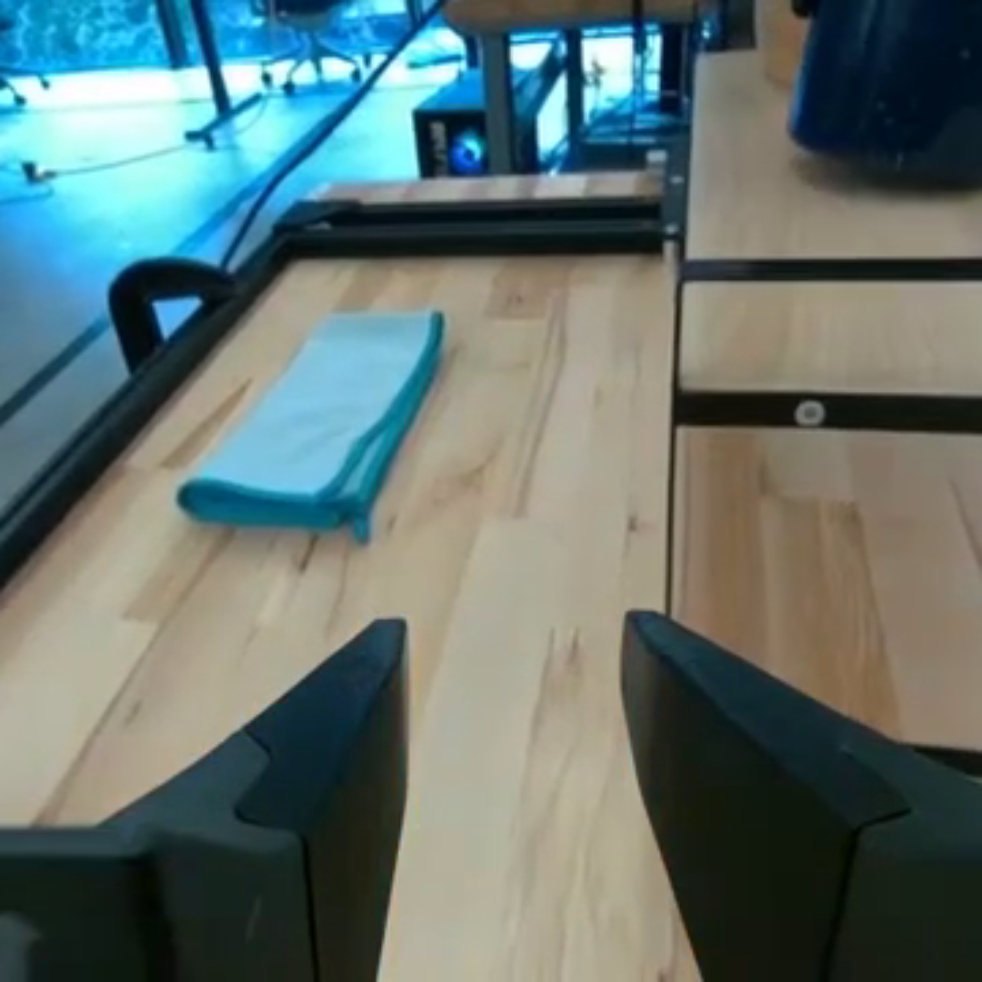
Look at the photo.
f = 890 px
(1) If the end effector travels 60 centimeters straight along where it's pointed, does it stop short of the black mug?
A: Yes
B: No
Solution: B
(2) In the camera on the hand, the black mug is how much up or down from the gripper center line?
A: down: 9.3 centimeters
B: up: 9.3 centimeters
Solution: B
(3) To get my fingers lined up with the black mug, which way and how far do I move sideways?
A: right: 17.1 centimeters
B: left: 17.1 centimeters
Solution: A
